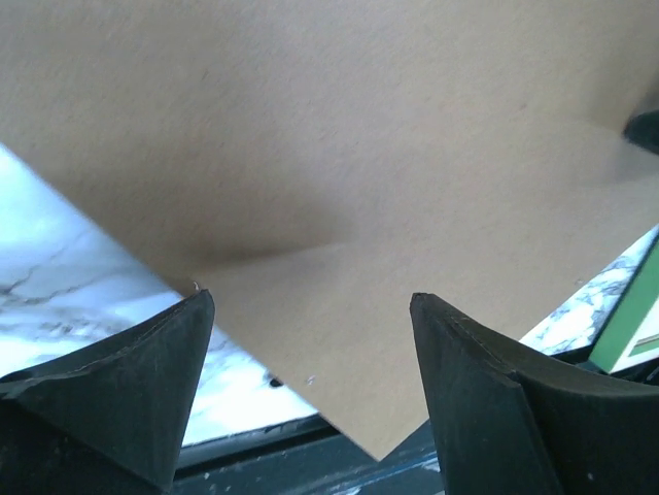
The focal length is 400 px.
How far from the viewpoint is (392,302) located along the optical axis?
0.214 metres

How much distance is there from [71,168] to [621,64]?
24.9 centimetres

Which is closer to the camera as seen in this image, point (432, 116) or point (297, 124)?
point (297, 124)

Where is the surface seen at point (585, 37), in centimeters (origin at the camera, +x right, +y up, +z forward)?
(11.7, 9.9, 18.4)

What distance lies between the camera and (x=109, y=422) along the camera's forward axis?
78 mm

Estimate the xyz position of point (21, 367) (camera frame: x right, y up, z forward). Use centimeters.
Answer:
(-11.4, -4.2, 14.6)

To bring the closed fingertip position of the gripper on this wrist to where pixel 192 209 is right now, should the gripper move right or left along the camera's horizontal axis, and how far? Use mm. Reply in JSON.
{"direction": "left", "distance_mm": 44}

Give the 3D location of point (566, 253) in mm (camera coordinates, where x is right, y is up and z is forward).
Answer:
(152, 0, 259)

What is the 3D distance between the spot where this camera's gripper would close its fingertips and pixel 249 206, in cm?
4.4

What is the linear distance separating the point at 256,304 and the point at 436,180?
99 millimetres

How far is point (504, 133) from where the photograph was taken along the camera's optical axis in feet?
0.625

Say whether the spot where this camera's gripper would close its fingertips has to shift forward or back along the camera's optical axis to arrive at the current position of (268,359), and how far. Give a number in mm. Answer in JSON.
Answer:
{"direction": "forward", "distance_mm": 48}

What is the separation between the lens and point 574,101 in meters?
0.200

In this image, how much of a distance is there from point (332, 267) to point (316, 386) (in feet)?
0.250

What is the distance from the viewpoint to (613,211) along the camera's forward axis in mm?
259

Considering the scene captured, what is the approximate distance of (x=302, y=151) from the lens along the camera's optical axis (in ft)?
0.497

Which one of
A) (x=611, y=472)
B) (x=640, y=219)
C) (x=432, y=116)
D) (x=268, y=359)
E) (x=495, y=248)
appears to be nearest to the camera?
(x=611, y=472)

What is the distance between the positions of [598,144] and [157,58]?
22.5 centimetres

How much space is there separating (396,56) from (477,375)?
11.7 cm

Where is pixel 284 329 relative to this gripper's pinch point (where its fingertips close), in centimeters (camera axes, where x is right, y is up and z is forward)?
(-1.6, -1.8, 4.3)

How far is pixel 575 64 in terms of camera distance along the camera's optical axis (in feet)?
0.618

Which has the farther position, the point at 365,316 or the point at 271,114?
the point at 365,316

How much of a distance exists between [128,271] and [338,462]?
0.664ft

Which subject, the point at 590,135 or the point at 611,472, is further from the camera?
the point at 590,135

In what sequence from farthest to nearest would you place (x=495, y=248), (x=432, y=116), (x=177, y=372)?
(x=495, y=248) → (x=432, y=116) → (x=177, y=372)

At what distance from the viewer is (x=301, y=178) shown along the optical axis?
15.7 centimetres

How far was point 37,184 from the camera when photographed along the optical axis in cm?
12.0
